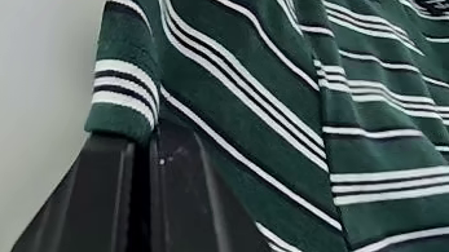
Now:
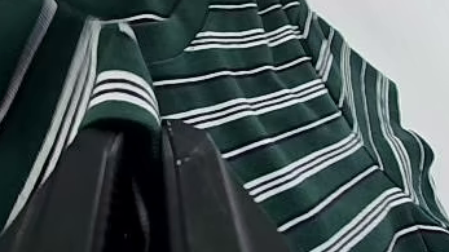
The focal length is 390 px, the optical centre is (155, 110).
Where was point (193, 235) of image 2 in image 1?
on the gripper
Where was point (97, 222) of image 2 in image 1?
on the gripper
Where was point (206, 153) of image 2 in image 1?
on the gripper
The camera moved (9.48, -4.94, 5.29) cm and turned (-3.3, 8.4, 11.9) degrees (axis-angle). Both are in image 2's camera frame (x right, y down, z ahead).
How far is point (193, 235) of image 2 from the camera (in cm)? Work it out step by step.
In image 1: it moves with the camera, so can't triangulate
Depth by eye: about 5.8 cm
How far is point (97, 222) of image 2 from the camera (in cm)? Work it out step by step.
In image 1: it moves with the camera, so can't triangulate
Depth by eye: about 5.9 cm
